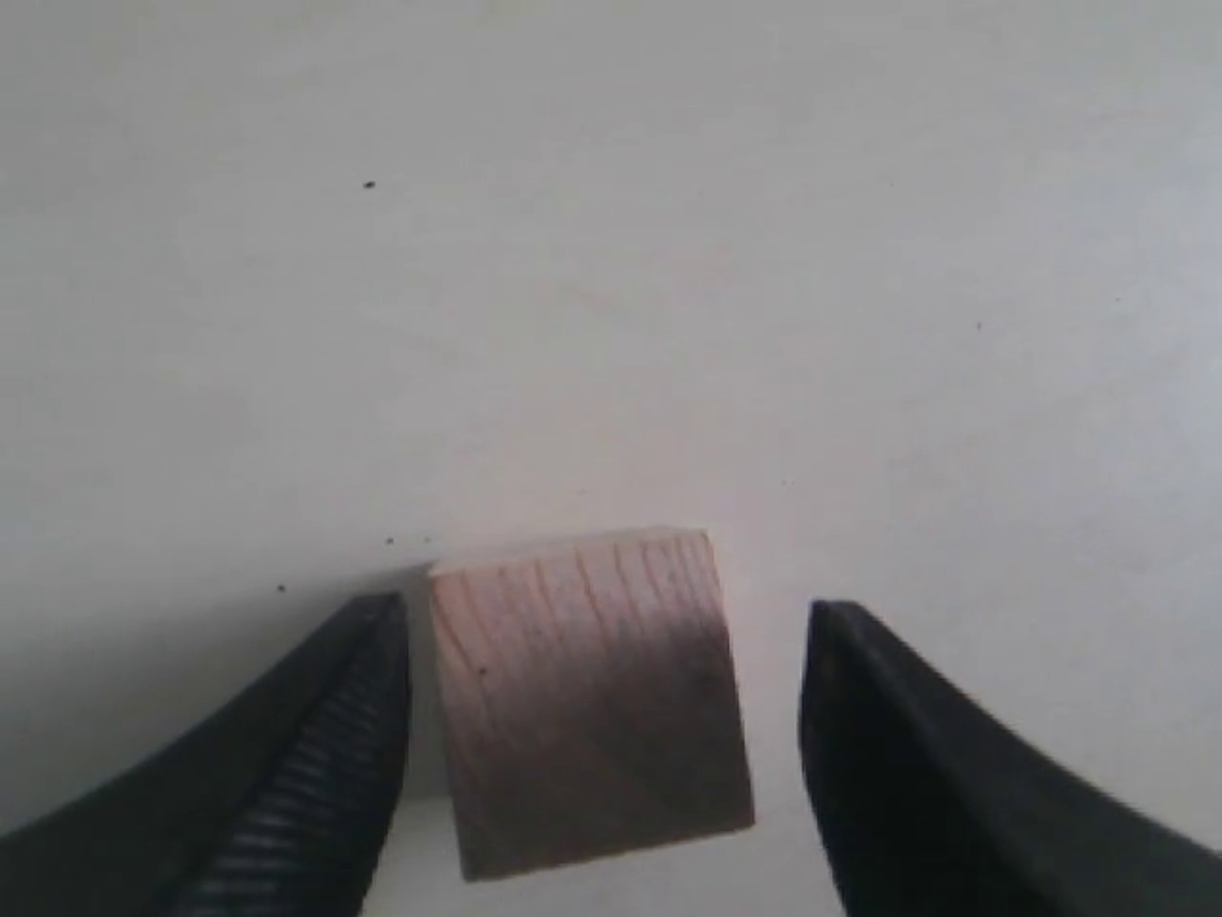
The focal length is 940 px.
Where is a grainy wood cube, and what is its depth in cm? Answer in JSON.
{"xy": [587, 667], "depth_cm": 10.7}
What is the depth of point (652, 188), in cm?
17.4
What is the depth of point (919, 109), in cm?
18.4
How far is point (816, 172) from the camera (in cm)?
17.9
